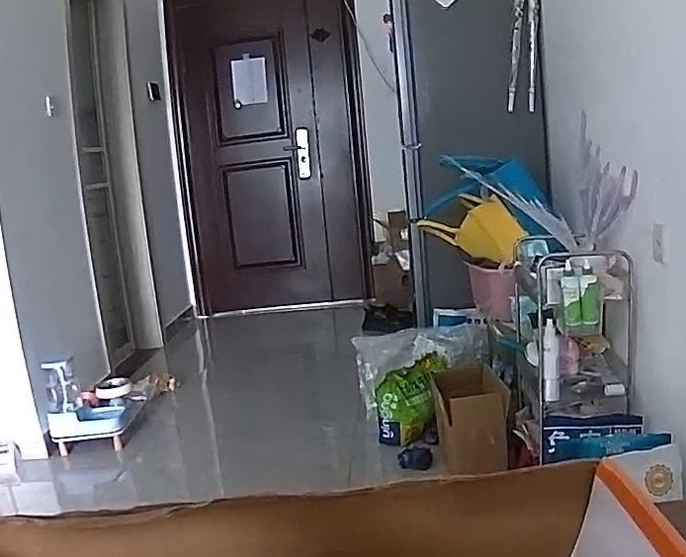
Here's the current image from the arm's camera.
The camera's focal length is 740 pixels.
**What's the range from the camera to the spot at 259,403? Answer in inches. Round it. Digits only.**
119

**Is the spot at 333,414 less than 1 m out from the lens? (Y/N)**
N

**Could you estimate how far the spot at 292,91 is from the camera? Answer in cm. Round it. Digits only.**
444

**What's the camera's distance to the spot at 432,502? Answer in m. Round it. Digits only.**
0.31

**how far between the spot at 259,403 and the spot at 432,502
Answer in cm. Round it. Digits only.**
278

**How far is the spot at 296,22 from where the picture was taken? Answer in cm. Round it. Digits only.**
435

